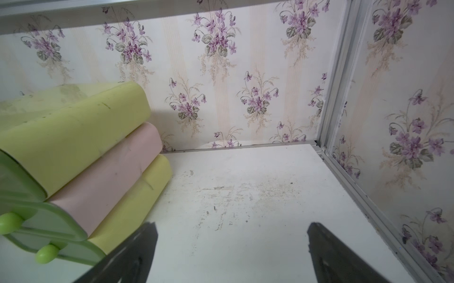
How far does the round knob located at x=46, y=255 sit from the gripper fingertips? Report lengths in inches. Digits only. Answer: 12.7
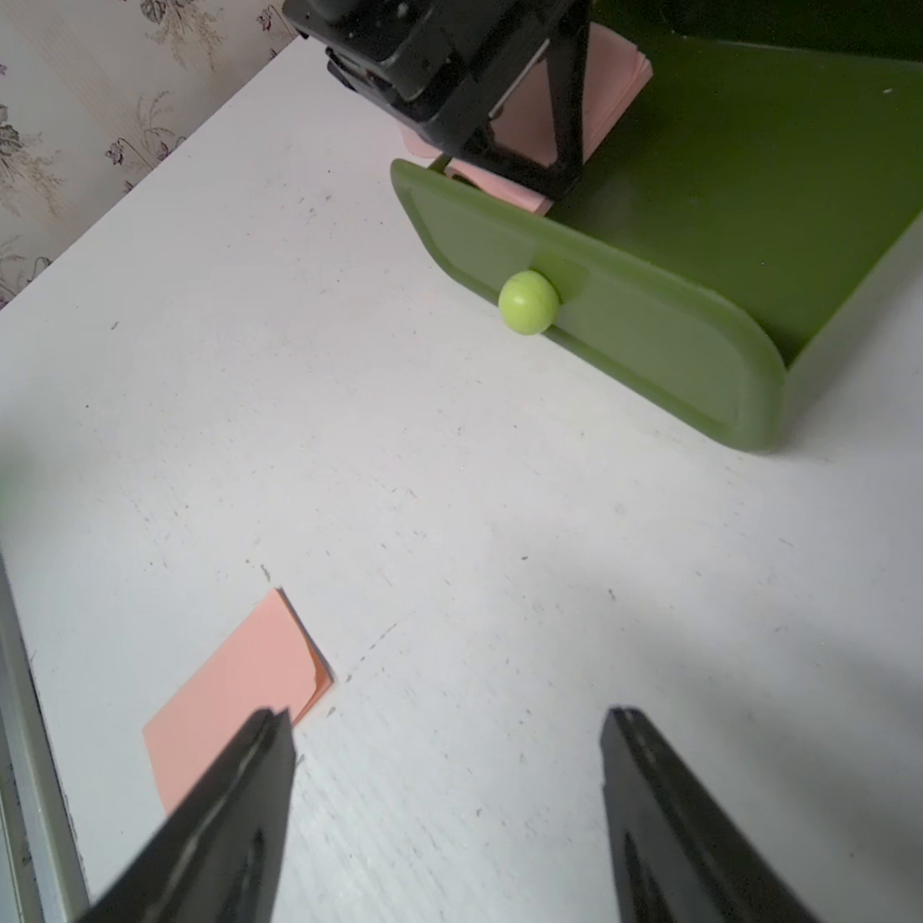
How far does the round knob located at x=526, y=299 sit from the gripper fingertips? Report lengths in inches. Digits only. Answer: 6.3
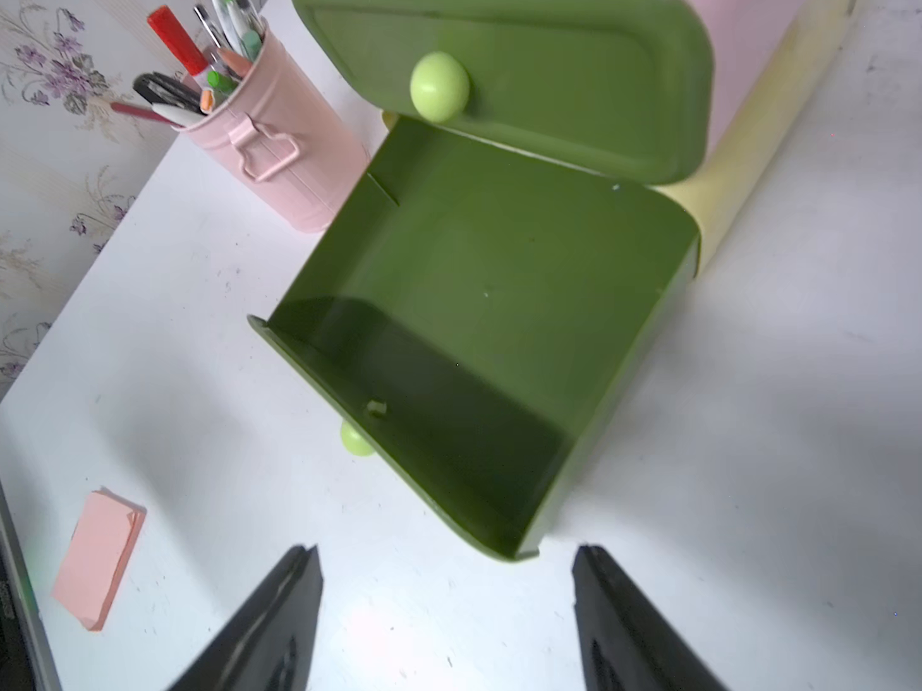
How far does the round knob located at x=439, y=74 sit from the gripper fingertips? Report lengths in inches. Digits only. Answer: 6.2
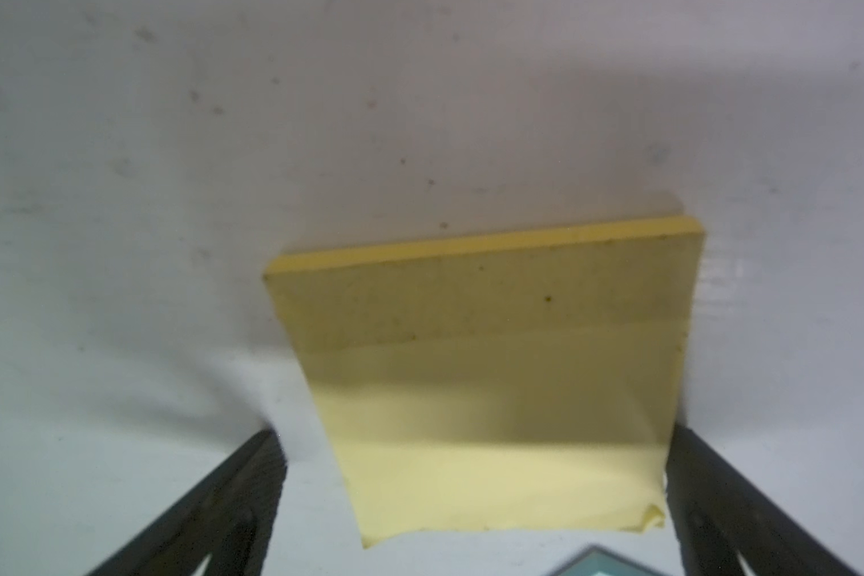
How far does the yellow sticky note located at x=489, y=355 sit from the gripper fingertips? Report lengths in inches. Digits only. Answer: 1.5
